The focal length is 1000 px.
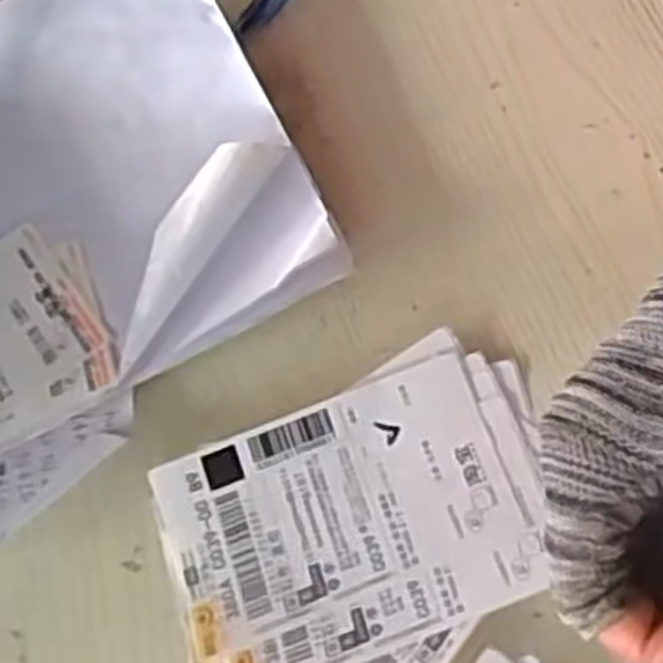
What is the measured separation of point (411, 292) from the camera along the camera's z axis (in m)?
0.430

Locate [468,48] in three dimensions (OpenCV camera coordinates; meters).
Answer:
(0.067, -0.139, 0.471)

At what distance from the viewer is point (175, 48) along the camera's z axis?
47.1 centimetres

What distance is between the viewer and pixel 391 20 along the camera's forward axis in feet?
1.590

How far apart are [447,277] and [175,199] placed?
0.412ft

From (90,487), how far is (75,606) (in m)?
0.043

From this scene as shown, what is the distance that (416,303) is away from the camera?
0.427 meters

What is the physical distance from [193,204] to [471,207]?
12.2 centimetres

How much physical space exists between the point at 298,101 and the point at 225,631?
22.9 centimetres

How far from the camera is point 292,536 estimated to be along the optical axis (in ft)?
1.313

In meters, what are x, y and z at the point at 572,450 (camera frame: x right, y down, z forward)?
(0.066, 0.032, 0.273)

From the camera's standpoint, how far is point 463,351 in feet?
1.358

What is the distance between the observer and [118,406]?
0.422 m

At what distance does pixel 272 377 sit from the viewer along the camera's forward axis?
1.386 ft

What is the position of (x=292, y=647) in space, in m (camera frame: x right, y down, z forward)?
(-0.013, 0.112, 0.384)

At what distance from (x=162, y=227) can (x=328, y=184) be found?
0.074 m

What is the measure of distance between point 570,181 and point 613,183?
1.9 cm

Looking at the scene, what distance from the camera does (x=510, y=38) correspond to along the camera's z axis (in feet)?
1.539
